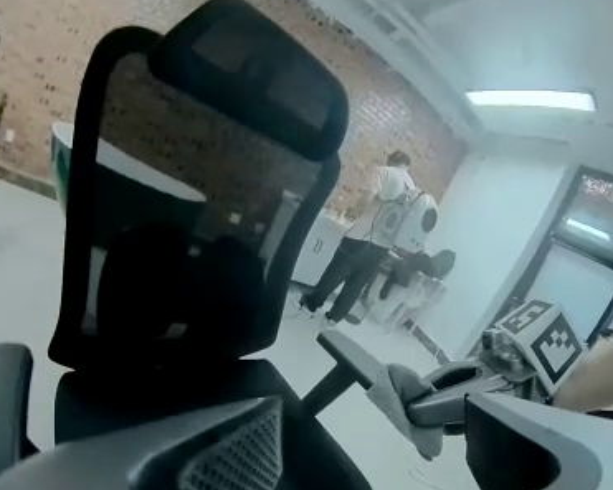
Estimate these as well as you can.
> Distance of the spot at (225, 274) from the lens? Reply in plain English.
Looking through the camera, the spot at (225, 274) is about 537 millimetres away.
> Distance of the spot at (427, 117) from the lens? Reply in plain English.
Looking through the camera, the spot at (427, 117) is about 2625 millimetres away.
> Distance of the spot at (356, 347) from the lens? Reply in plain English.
Looking through the camera, the spot at (356, 347) is about 506 millimetres away.
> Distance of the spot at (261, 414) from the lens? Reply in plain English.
Looking through the camera, the spot at (261, 414) is about 91 millimetres away.
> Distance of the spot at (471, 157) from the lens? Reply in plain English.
Looking through the camera, the spot at (471, 157) is about 2790 millimetres away.
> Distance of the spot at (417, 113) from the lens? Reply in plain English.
Looking through the camera, the spot at (417, 113) is about 2580 millimetres away.
